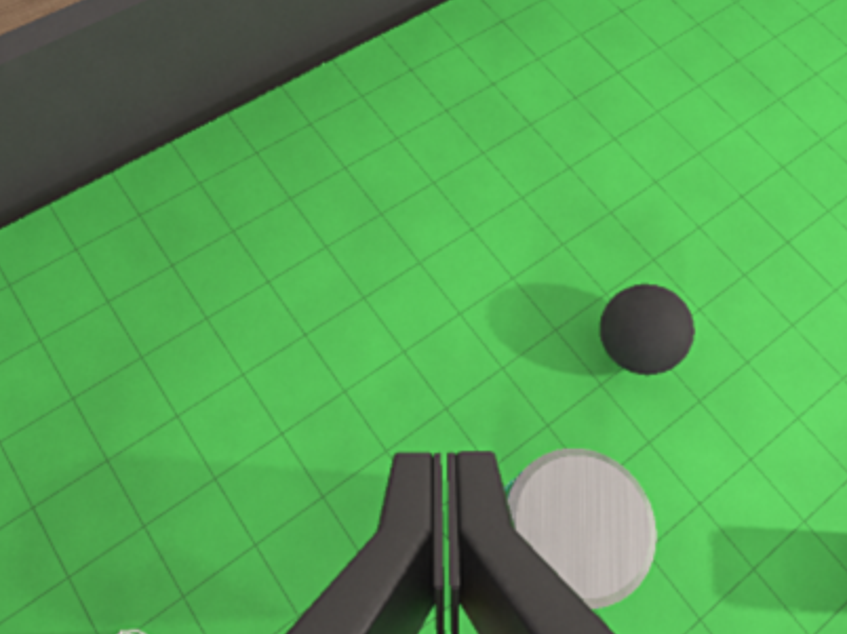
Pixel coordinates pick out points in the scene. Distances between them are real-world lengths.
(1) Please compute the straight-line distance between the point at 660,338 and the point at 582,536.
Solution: 0.15 m.
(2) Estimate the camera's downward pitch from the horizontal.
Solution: 69°.
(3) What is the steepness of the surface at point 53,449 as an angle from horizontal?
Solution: 0°.
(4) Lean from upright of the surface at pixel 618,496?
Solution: 90°.
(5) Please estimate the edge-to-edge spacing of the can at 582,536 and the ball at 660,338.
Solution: 0.08 m.
